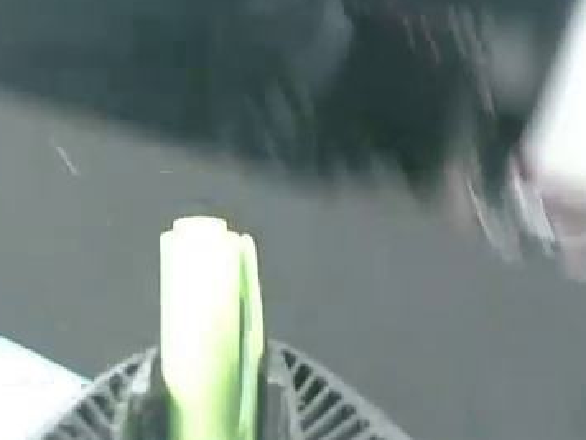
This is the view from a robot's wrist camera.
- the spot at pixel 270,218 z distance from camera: 51.0 cm
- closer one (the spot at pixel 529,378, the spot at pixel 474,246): The spot at pixel 529,378
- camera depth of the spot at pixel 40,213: 48.3 cm
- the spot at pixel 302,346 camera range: 41.8 cm
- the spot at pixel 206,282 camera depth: 12.6 cm
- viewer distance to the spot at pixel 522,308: 46.7 cm
